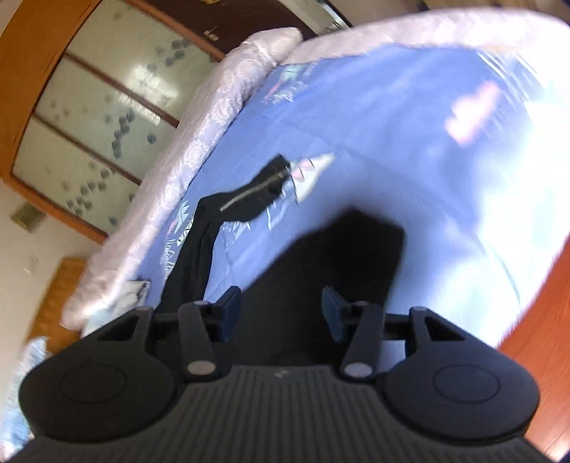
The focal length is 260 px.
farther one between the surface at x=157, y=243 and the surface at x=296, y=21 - the surface at x=296, y=21
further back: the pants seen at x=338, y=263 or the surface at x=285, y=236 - the surface at x=285, y=236
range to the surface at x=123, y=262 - 111 centimeters
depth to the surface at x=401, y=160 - 27 centimeters
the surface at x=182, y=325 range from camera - 8 centimeters
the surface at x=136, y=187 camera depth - 233 centimeters
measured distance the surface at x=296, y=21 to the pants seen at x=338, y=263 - 296 centimeters
